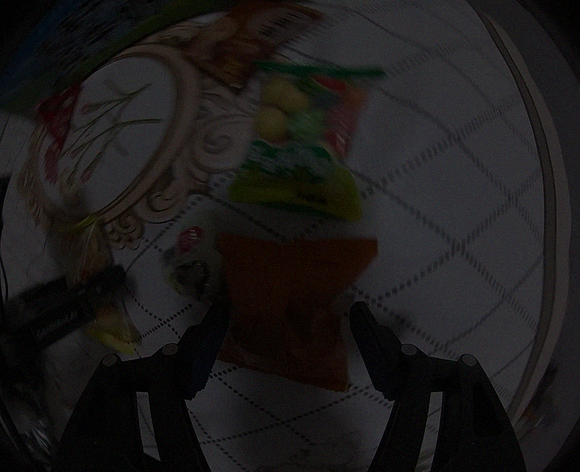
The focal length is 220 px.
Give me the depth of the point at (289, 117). Approx. 4.1 in
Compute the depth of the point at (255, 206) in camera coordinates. Approx. 4.8 in
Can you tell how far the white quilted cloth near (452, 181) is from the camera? Approx. 3.9 in
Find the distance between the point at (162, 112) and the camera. Approx. 4.3 in
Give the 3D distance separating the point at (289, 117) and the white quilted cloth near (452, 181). Approx. 3.9 in
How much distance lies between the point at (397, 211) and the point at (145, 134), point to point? Approx. 6.4 in
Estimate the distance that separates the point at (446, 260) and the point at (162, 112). Approx. 7.8 in
